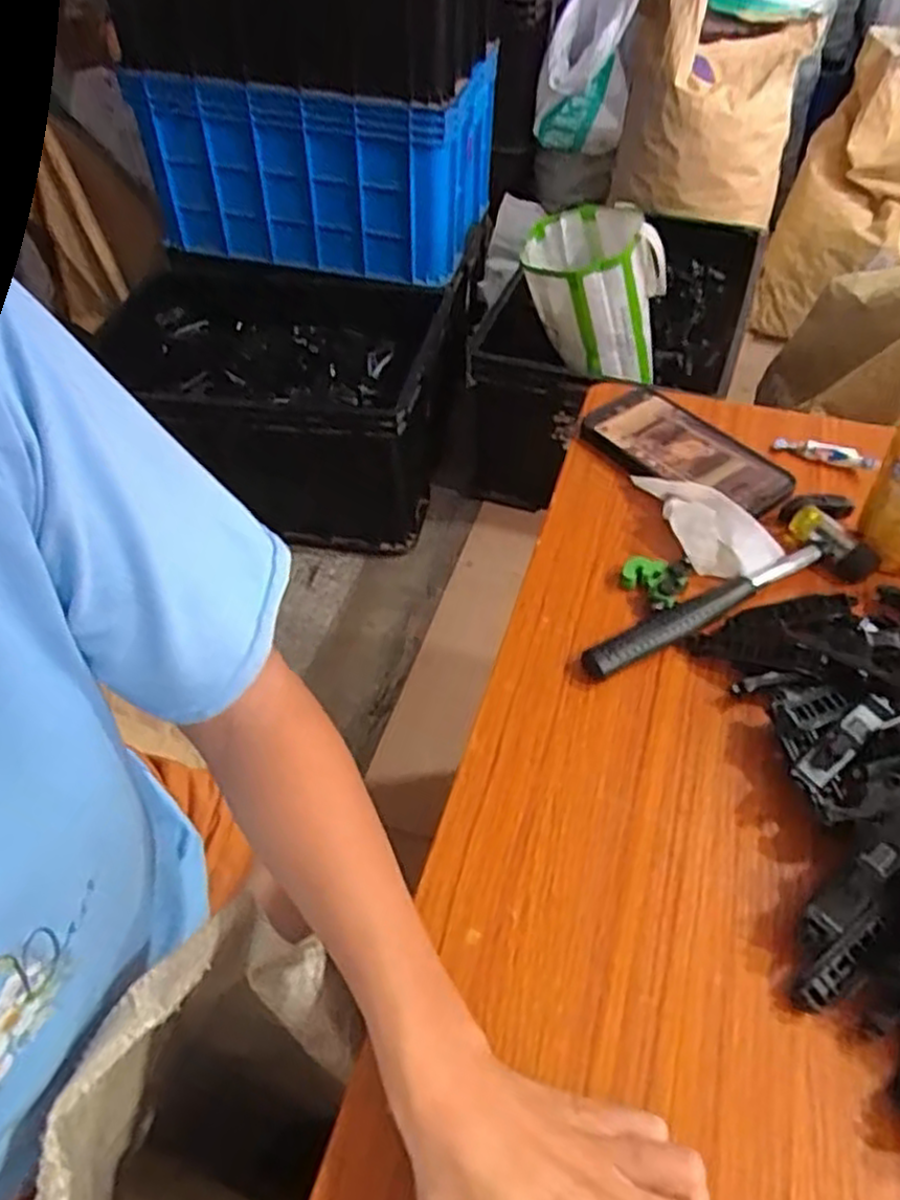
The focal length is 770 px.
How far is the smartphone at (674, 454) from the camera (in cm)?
60.1
